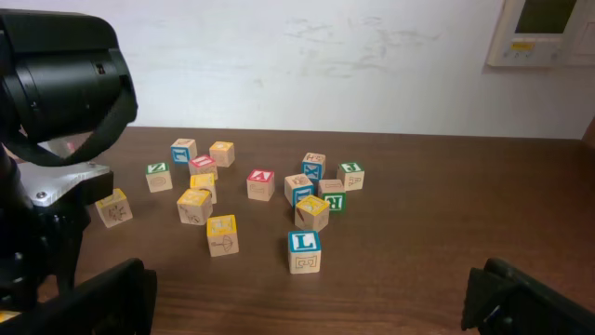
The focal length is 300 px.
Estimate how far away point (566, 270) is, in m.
0.319
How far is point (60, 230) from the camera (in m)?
0.189
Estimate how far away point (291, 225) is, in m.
0.375
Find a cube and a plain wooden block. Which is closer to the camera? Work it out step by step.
Cube: at (158, 170), depth ≈ 42.9 cm
Plain wooden block: at (112, 206), depth ≈ 36.4 cm
Depths: 36.4 < 42.9
Answer: plain wooden block
